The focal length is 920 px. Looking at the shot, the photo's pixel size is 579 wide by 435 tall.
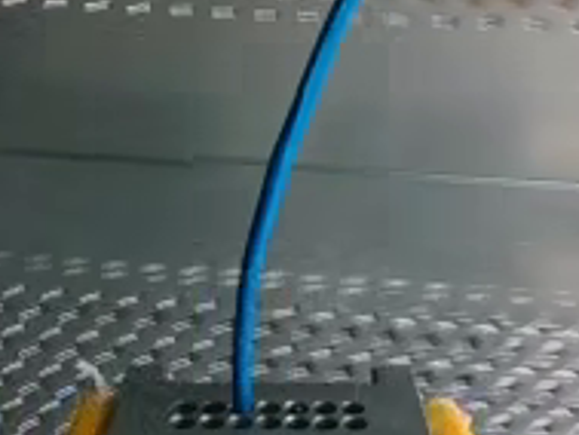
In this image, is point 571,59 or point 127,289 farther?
point 127,289

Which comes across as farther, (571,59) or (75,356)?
(75,356)

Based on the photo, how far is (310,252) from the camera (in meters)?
0.449

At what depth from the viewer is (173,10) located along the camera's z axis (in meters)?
0.435

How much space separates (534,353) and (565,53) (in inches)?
5.55

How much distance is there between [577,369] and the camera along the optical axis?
450 millimetres

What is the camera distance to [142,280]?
0.458 metres

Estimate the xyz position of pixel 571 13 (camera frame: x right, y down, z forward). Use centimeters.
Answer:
(12.4, -8.9, 42.2)

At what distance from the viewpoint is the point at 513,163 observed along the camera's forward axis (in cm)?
43.5

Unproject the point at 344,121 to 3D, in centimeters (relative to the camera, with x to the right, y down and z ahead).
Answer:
(2.6, -4.5, 43.7)

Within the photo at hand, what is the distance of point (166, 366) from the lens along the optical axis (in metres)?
0.465

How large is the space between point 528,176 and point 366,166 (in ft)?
0.245

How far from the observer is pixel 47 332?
46.6cm

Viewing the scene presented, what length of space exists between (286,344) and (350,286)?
44 millimetres

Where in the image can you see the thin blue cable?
(280, 185)

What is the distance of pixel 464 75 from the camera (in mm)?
429

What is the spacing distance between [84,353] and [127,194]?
87mm
